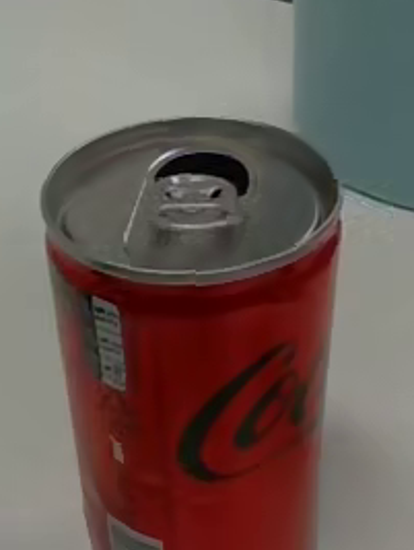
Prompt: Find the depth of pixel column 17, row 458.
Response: Looking through the camera, pixel column 17, row 458 is about 22.7 centimeters away.

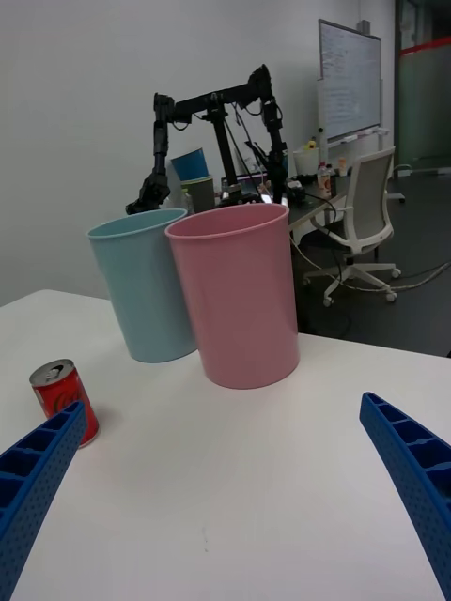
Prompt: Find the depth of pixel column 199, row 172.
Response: Looking through the camera, pixel column 199, row 172 is about 213.2 centimeters away.

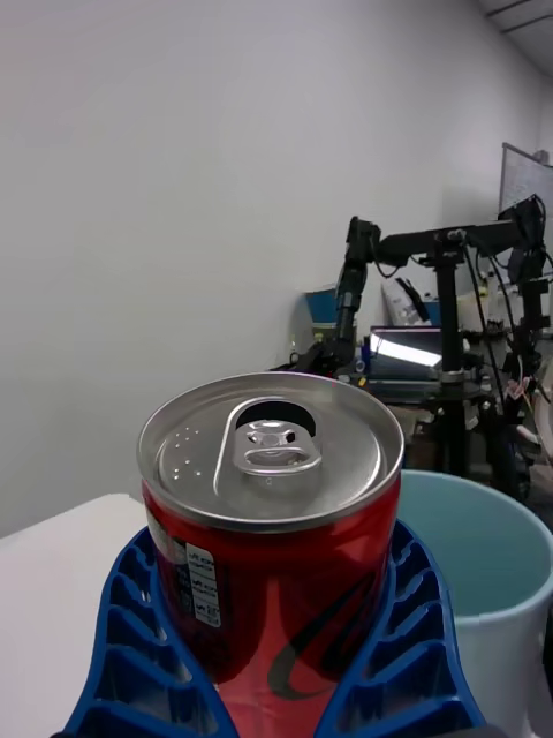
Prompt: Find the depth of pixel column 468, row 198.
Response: Looking through the camera, pixel column 468, row 198 is about 312.5 centimeters away.

